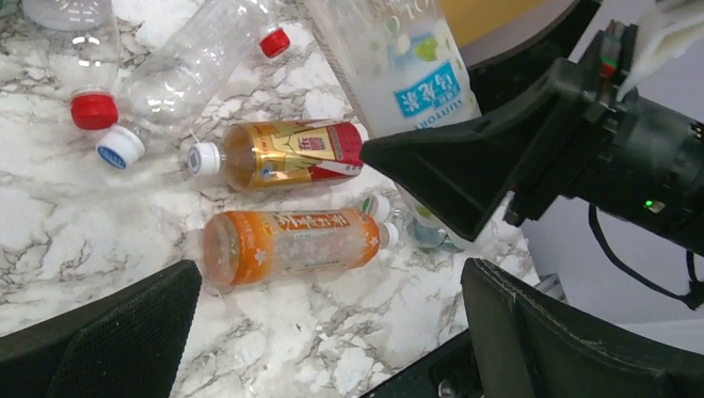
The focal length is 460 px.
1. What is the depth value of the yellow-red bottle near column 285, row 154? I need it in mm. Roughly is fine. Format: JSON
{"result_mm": 434}
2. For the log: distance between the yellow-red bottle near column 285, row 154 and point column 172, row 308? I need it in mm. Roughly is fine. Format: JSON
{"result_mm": 318}
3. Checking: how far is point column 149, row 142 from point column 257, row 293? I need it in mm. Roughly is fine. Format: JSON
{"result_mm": 169}
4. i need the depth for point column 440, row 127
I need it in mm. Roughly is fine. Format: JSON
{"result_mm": 232}
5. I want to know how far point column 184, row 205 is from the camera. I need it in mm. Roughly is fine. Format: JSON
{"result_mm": 421}
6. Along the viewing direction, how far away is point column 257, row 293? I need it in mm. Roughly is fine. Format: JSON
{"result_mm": 443}
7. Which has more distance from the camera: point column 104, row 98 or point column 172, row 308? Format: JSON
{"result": "point column 104, row 98"}
